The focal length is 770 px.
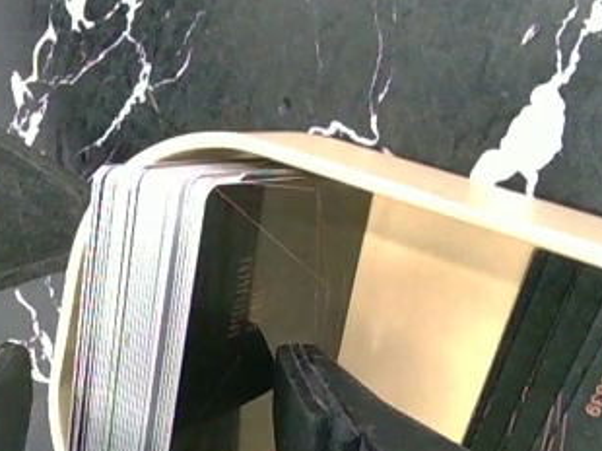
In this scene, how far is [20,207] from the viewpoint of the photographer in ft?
0.528

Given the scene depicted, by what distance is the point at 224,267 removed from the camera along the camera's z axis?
0.135 meters

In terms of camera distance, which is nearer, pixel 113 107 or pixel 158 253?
pixel 158 253

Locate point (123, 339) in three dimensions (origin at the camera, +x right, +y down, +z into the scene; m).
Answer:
(-0.032, 0.020, 0.134)

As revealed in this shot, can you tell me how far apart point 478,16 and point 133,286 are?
9.0 cm

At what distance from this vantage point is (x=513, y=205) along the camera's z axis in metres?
0.142

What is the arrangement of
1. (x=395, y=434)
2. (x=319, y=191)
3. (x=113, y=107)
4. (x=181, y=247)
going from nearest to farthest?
(x=395, y=434)
(x=181, y=247)
(x=319, y=191)
(x=113, y=107)

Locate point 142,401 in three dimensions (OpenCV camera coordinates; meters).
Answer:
(-0.029, 0.032, 0.134)

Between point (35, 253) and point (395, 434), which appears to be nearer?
point (395, 434)

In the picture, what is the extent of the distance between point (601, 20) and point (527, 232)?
5.7cm

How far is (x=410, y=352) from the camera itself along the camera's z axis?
17.6cm

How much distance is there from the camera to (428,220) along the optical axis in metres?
0.171

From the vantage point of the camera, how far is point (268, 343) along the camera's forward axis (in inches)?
6.09

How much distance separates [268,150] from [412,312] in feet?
0.188

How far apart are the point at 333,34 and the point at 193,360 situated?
0.084 metres

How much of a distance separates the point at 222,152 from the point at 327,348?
58 mm

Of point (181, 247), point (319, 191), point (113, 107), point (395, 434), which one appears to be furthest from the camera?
point (113, 107)

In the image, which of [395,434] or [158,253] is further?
[158,253]

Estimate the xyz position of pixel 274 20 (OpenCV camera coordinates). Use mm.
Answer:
(-7, -48, 182)

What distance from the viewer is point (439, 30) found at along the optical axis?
0.553 feet

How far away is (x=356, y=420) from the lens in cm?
9.9

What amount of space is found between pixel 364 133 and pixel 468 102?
23 millimetres

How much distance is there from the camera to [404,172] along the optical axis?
0.491 feet
